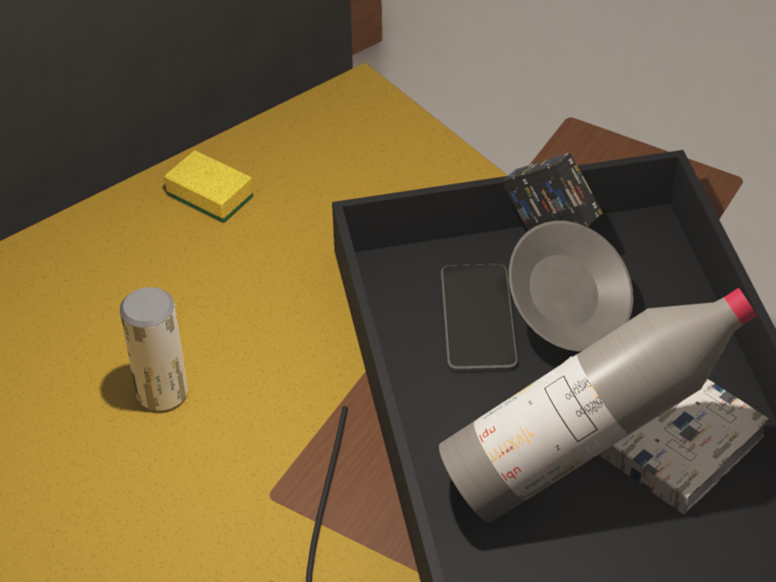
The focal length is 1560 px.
Relative to the camera, the sponge at <208, 186> sits at a depth of 178 cm.
The phone at <478, 318> sits 166 cm from the camera.
Of the can at <154, 348> and pixel <224, 245>, the one farther from the camera is pixel <224, 245>.
The camera is separated from the box at <552, 192> by 165 cm.
Looking through the camera, pixel <222, 348> is about 165 cm away.
The distance from the camera to pixel <631, 569> is 145 cm.
